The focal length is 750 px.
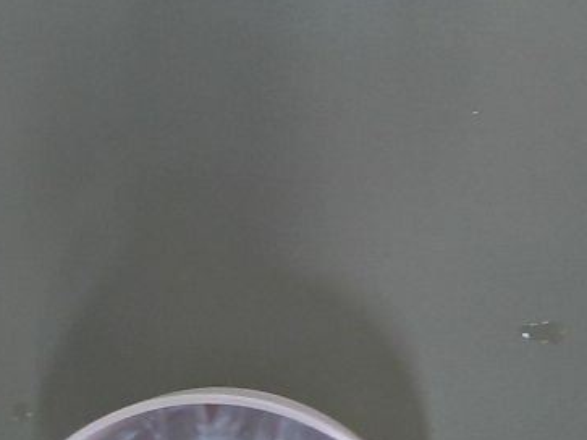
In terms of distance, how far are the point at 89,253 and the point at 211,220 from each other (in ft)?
0.223

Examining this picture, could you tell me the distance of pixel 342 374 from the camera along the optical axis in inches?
15.61

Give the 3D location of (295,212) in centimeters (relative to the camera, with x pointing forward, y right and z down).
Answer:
(39.3, 0.1, -0.4)

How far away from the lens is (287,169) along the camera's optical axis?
0.392 metres

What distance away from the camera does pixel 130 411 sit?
0.999ft

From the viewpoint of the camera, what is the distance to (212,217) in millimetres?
395

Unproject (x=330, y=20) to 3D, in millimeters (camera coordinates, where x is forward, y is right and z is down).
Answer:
(387, 19, -104)

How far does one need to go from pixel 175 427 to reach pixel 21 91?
195 mm

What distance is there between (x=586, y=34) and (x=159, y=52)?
0.220 m

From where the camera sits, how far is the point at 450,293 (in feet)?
1.287

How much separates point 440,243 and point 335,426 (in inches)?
4.80

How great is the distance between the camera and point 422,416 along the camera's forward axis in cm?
39.6

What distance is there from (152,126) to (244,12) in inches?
3.06

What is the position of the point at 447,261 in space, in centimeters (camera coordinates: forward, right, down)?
(39.2, 7.9, 2.1)

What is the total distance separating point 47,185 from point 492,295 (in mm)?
241

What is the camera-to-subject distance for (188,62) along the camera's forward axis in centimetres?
39.1

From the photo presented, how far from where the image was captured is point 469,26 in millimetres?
385

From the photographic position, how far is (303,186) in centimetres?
39.2
